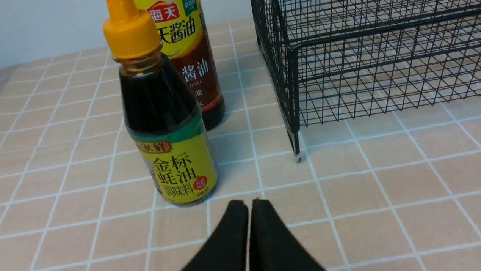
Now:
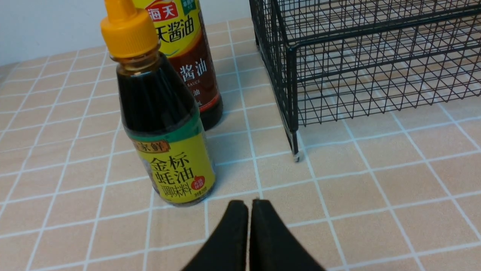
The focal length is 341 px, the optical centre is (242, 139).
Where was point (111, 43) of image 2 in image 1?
[113, 45]
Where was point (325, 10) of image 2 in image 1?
[326, 10]
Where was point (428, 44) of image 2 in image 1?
[430, 44]
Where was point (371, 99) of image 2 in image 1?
[372, 99]
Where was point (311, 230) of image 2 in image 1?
[312, 230]
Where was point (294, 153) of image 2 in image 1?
[296, 154]
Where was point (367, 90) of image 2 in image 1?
[369, 90]
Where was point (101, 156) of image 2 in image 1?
[104, 157]
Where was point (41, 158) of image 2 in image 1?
[44, 159]
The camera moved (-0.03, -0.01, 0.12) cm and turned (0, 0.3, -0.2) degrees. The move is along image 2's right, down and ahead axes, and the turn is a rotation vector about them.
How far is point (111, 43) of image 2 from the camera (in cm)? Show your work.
In image 1: (113, 45)
Lens distortion: small
Corrected for the turn = (113, 45) rotated by (0, -0.3, 0.2) degrees = (111, 44)
Shift in y = 44 − 43 = 1 px, too small to triangulate
Estimated depth ≈ 20.4 cm
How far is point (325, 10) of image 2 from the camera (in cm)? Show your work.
In image 1: (326, 10)
Lens distortion: small
Corrected for the turn = (326, 10) rotated by (0, -0.3, 0.2) degrees = (325, 10)
Shift in x = 325 − 325 = 0 px, too small to triangulate
Estimated depth ≈ 55.2 cm
